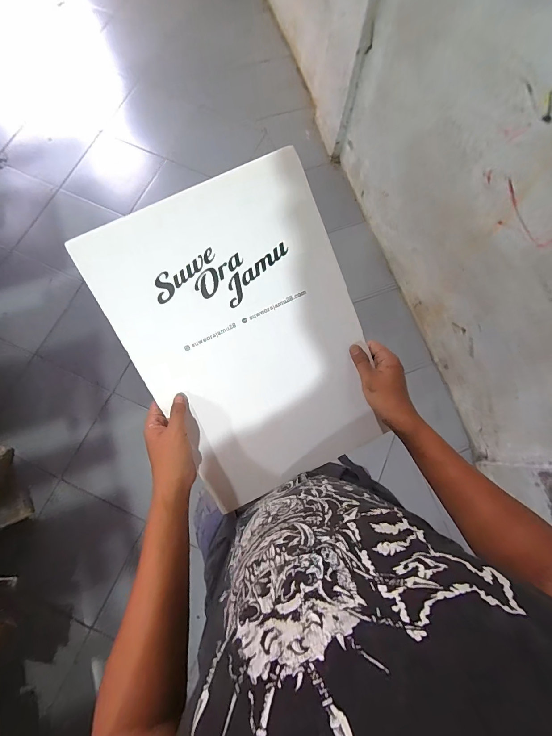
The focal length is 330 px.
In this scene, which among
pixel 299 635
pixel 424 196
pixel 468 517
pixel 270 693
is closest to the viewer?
pixel 270 693

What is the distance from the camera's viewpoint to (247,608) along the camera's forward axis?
27.6cm

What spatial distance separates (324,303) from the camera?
0.452 metres

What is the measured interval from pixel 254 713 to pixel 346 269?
6.644 feet

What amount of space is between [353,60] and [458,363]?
128.2cm

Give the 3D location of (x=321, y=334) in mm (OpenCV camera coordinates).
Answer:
(63, -46, 463)

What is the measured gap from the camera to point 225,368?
1.495 feet

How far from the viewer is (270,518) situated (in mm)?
380

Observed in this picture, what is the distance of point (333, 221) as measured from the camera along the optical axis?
6.714ft

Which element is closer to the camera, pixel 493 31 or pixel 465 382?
pixel 493 31

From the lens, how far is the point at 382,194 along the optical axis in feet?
4.895

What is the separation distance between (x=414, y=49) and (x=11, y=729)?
248.4 cm

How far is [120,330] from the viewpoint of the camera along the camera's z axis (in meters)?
0.420

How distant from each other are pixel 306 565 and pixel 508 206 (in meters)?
1.116

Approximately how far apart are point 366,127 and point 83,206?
138.4cm

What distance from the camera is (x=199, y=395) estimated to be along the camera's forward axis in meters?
0.457

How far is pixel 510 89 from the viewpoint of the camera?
0.843m

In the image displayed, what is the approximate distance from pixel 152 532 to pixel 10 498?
4.308 ft

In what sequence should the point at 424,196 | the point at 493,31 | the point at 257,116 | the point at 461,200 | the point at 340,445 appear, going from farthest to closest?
the point at 257,116
the point at 424,196
the point at 461,200
the point at 493,31
the point at 340,445

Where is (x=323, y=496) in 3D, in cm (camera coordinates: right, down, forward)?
(5.4, 14.8, 38.6)

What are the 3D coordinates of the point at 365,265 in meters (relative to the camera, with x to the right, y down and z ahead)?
(0.514, -0.586, 1.908)

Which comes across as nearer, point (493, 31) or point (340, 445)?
point (340, 445)
